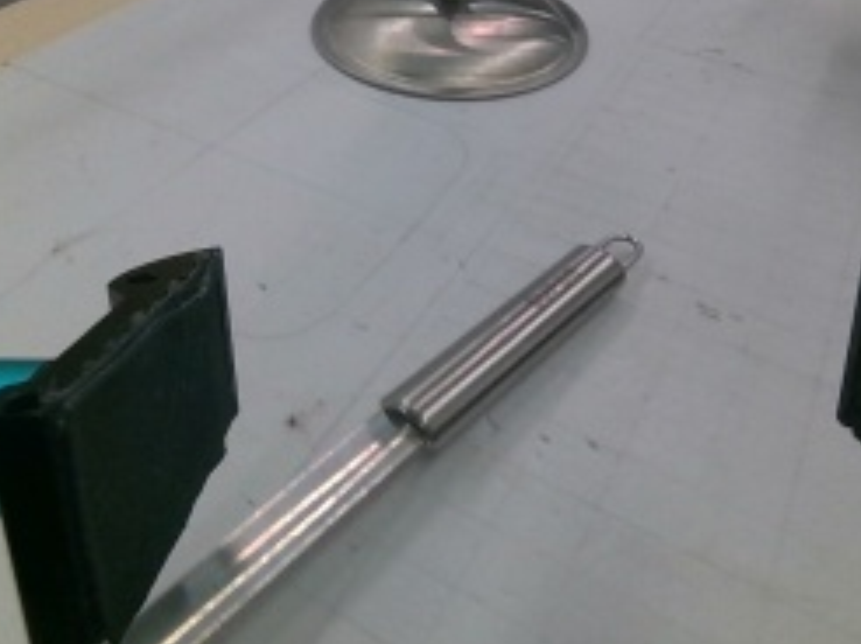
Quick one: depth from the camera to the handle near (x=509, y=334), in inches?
9.4 inches
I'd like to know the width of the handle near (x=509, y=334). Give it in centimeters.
2.0 centimeters
